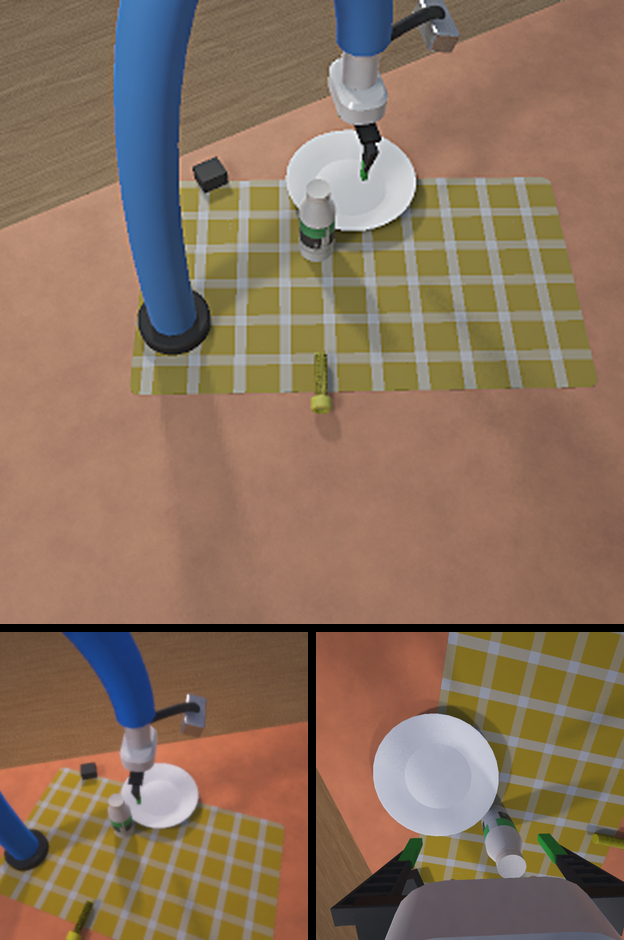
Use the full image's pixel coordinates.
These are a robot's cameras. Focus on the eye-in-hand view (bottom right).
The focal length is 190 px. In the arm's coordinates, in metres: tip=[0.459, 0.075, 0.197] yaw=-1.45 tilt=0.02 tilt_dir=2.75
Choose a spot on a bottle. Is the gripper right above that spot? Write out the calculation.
Bottle: at (503, 842)
Going straight down, the gripper lands at: (473, 790)
Error right in the picture: about 0.029 m
Error up in the picture: about -0.034 m
Picture right, in the arm's axes = (cos(yaw), sin(yaw)) = (cos(-1.45), sin(-1.45)) = (0.121, -0.993)
Picture up, in the arm's axes = (-sin(yaw), cos(yaw)) = (0.993, 0.121)
Move = error right * picture right + error up * picture up = 0.029 * (0.121, -0.993) + (-0.034) * (0.993, 0.121) = (-0.030, -0.033) m
Goal = tip + move = (0.459, 0.075) + (-0.030, -0.033) = (0.429, 0.042) m
Length of the move = sqrt((-0.030)^2 + (-0.033)^2) = 0.045 m
Lined up (within 0.02 m)? 0.045 >= 0.02, so no
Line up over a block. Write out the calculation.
Block: at (413, 882)
Going straight down, the gripper lands at: (473, 790)
Error right in the picture: about -0.104 m
Error up in the picture: about -0.152 m
Picture right, in the arm's axes = (cos(yaw), sin(yaw)) = (cos(-1.45), sin(-1.45)) = (0.121, -0.993)
Picture up, in the arm's axes = (-sin(yaw), cos(yaw)) = (0.993, 0.121)
Move = error right * picture right + error up * picture up = -0.104 * (0.121, -0.993) + (-0.152) * (0.993, 0.121) = (-0.164, 0.085) m
Goal = tip + move = (0.459, 0.075) + (-0.164, 0.085) = (0.295, 0.160) m
Length of the move = sqrt((-0.164)^2 + 0.085^2) = 0.185 m
Already lined up (within 0.02 m)? 0.185 >= 0.02, so no
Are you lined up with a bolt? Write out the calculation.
Bolt: at (608, 841)
Going straight down, the gripper lands at: (473, 790)
Error right in the picture: about 0.217 m
Error up in the picture: about -0.088 m
Picture right, in the arm's axes = (cos(yaw), sin(yaw)) = (cos(-1.45), sin(-1.45)) = (0.121, -0.993)
Picture up, in the arm's axes = (-sin(yaw), cos(yaw)) = (0.993, 0.121)
Move = error right * picture right + error up * picture up = 0.217 * (0.121, -0.993) + (-0.088) * (0.993, 0.121) = (-0.061, -0.226) m
Goal = tip + move = (0.459, 0.075) + (-0.061, -0.226) = (0.398, -0.151) m
Length of the move = sqrt((-0.061)^2 + (-0.226)^2) = 0.234 m
Lined up (within 0.02 m)? 0.234 >= 0.02, so no
